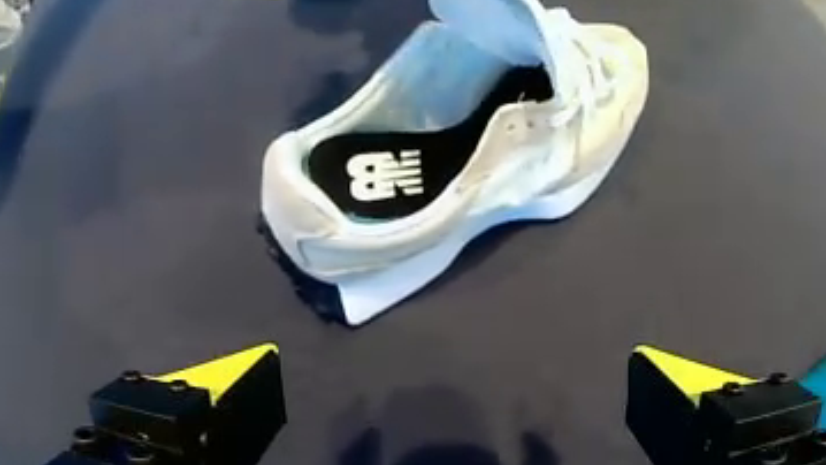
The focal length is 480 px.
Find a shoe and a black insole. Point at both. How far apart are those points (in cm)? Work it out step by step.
Shoe: pixel (500, 113), depth ≈ 22.3 cm
Black insole: pixel (383, 176), depth ≈ 25.2 cm
Gap in the image plane ≈ 6.6 cm
Depth gap = 25.2 − 22.3 = 2.9 cm
Distance = √(gap in the image plane² + depth gap²) = √(6.6² + 2.9²) = 7.2 cm
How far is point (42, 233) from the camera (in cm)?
29.2
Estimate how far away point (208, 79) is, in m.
0.370
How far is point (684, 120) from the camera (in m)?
0.369
